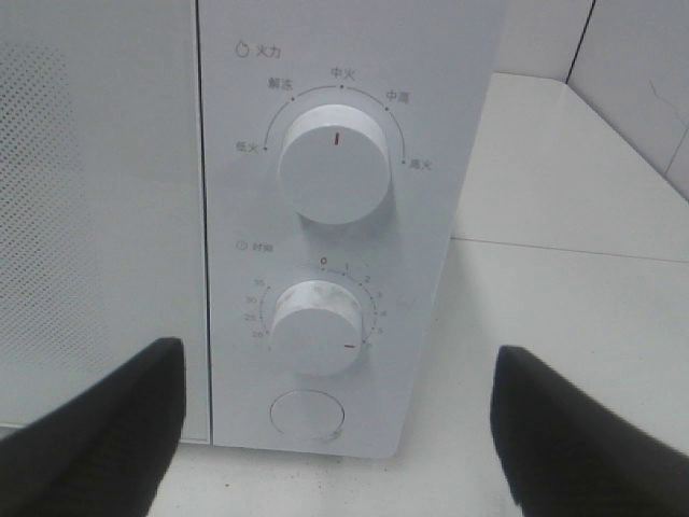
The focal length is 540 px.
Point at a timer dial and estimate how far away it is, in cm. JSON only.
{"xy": [318, 327], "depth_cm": 20.4}
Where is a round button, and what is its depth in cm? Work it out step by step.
Position in the image: (309, 415)
Endpoints: (270, 412), (343, 417)
Size in pixels = √((343 - 270)² + (417 - 412)²) = 73 px
Real size ≈ 3.4 cm
Depth = focal length × real size / size in pixels = 540 × 3.4 / 73 = 25.2 cm
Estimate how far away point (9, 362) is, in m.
0.237
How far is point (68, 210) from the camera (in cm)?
19.7
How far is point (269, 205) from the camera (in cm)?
19.4
